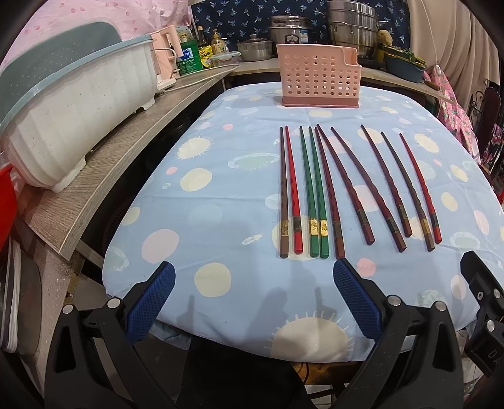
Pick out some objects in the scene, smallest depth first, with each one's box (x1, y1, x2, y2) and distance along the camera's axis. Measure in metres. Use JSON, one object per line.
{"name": "brown chopstick", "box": [331, 127, 406, 252], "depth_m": 0.148}
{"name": "brown chopstick", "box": [316, 124, 375, 245], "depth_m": 0.162}
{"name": "brown chopstick", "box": [315, 127, 345, 259], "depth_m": 0.168}
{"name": "brown chopstick", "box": [361, 125, 412, 237], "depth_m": 0.177}
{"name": "red chopstick", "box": [285, 126, 303, 254], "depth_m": 0.179}
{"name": "brown chopstick", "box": [279, 127, 289, 258], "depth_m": 0.180}
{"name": "green chopstick", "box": [300, 126, 319, 257], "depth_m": 0.187}
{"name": "green chopstick", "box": [309, 126, 329, 259], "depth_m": 0.188}
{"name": "pink plastic basket", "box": [277, 44, 362, 108], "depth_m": 0.327}
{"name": "green detergent bottle", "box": [176, 33, 203, 75], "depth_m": 0.640}
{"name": "clear plastic container", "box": [209, 51, 241, 67], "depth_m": 0.724}
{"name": "silver cooking pot", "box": [237, 34, 272, 62], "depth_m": 0.738}

